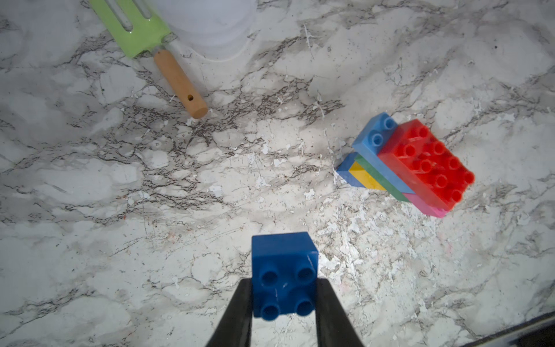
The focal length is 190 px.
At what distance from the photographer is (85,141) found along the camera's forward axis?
0.782ft

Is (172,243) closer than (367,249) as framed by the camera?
Yes

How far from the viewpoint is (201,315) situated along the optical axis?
25.7 cm

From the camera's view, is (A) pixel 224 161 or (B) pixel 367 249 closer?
(A) pixel 224 161

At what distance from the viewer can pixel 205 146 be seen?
9.98 inches

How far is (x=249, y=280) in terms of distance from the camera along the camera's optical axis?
0.089 m

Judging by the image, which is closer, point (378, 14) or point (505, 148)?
point (378, 14)

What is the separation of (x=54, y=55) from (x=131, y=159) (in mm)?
144

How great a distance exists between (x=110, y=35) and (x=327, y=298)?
1.144 feet

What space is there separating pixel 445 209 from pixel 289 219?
0.168m

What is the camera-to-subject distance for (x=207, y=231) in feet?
0.840

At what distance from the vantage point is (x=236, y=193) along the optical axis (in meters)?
0.259

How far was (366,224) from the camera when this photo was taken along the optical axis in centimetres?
28.0

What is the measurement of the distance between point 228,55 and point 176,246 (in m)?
0.240

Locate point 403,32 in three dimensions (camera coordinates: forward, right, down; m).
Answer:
(0.281, 0.178, -0.196)

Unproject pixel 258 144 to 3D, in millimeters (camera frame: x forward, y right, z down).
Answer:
(261, -28, -41)

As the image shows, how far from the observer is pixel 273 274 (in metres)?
0.083
